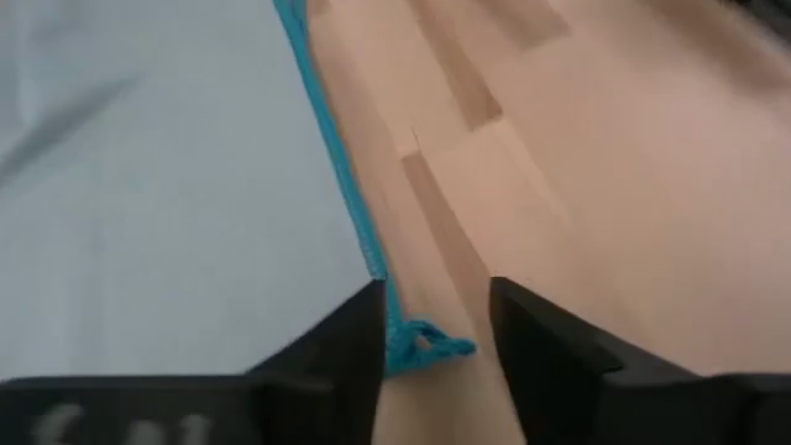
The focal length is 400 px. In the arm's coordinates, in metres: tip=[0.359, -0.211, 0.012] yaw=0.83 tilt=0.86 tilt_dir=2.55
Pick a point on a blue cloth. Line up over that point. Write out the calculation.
Blue cloth: pixel (410, 356)
Where the gripper would land: (441, 314)
Error right in the image ≈ -0.010 m
Error up in the image ≈ -0.013 m
Image right, in the arm's axes = (cos(yaw), sin(yaw)) = (cos(0.83), sin(0.83)) = (0.675, 0.738)
Image up, in the arm's axes = (-sin(yaw), cos(yaw)) = (-0.738, 0.675)
Move = error right × image right + error up × image up = -0.010 × (0.675, 0.738) + (-0.013) × (-0.738, 0.675) = (0.003, -0.016) m
Target = tip + move = (0.359, -0.211) + (0.003, -0.016) = (0.362, -0.227) m
Length of the move = √(0.003² + (-0.016)²) = 0.016 m
Lined up before the move (within 0.02 m)? 0.016 < 0.02, so yes
